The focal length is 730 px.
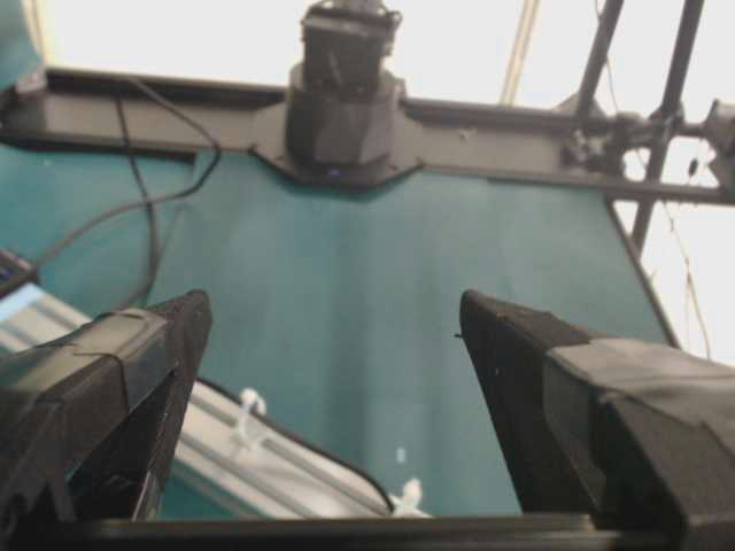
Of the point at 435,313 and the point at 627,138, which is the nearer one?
the point at 435,313

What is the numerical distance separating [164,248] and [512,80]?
1.080 metres

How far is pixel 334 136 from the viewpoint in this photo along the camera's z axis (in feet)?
2.578

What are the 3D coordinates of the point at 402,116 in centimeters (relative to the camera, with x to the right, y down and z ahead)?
(5.9, -19.2, 91.2)

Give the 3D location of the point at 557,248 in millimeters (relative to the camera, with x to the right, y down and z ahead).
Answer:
(208, -23, 751)

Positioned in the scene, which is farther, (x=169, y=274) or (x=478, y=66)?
(x=478, y=66)

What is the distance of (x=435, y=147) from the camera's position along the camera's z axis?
0.891 m

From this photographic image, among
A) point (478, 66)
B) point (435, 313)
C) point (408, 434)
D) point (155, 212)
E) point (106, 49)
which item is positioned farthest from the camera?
point (478, 66)

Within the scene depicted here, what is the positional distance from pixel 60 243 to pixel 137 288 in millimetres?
98

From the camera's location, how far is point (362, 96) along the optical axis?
77.5cm

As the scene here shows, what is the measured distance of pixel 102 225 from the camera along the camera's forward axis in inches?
28.03

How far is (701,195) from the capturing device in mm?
854

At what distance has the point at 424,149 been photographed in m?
0.856

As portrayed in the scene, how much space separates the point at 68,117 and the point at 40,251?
0.852ft

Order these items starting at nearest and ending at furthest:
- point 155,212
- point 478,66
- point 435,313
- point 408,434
point 408,434 < point 435,313 < point 155,212 < point 478,66

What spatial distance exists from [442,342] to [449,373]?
0.036 m

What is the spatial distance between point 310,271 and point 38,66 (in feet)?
1.647

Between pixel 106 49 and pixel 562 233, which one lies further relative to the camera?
pixel 106 49

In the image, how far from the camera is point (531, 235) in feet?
2.506

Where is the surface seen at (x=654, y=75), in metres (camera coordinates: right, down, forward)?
(0.458, -0.299, 1.117)

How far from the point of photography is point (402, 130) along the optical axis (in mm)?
883

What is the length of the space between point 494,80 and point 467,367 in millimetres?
1091

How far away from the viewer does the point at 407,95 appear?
0.958 m
